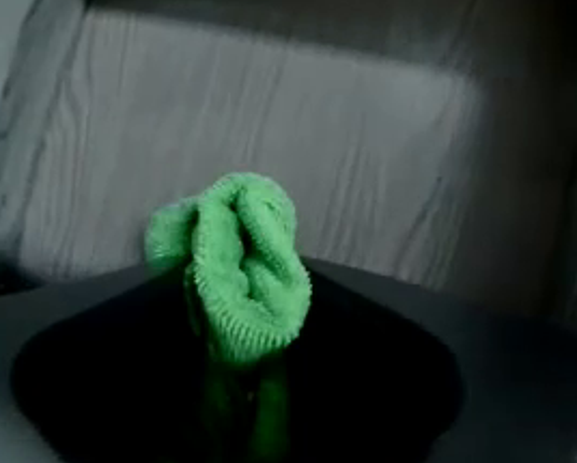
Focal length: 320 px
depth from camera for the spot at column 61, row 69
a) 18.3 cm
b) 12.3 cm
b
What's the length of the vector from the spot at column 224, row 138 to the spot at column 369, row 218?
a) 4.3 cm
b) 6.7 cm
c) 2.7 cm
b
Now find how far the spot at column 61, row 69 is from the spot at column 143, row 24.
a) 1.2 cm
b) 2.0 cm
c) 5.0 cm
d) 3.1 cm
c
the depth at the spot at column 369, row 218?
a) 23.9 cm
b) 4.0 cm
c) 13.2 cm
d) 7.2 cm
c
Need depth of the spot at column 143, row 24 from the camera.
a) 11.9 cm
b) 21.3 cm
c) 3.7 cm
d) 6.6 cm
a
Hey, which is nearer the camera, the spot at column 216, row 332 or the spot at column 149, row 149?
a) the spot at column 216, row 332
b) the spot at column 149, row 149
a
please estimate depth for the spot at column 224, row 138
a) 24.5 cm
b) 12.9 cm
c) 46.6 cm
b
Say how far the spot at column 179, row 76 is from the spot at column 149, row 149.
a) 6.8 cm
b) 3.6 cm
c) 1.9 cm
b
